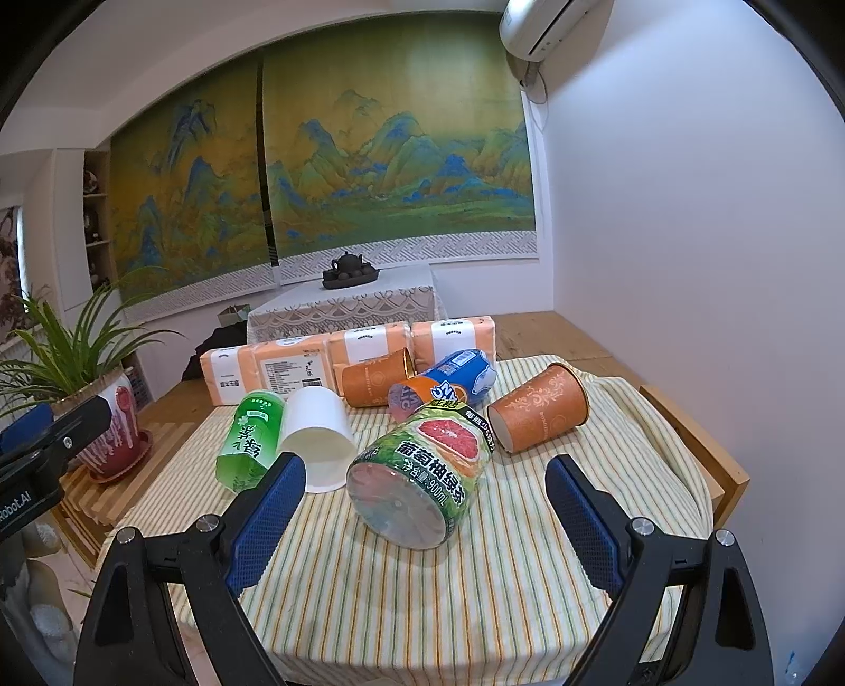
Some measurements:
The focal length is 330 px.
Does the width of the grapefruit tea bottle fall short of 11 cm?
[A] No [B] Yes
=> [B]
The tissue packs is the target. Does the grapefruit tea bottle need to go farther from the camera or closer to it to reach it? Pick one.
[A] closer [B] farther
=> [B]
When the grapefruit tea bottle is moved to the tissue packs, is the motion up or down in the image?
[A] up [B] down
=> [A]
